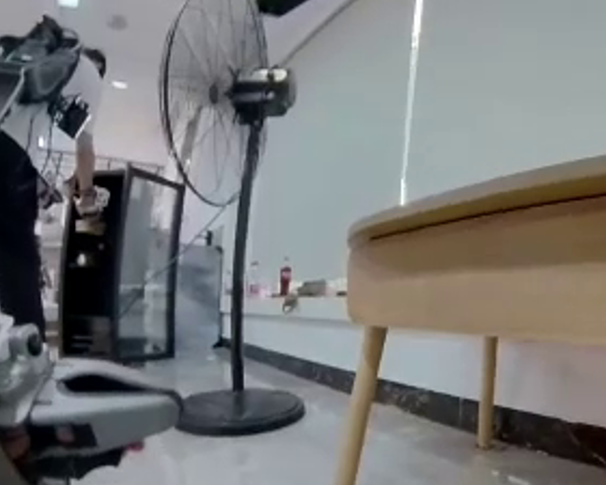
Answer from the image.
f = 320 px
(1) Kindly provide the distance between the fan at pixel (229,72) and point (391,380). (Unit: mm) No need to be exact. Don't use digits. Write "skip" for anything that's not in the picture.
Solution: One thousand two hundred nine millimetres.
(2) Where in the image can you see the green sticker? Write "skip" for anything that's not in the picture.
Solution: skip
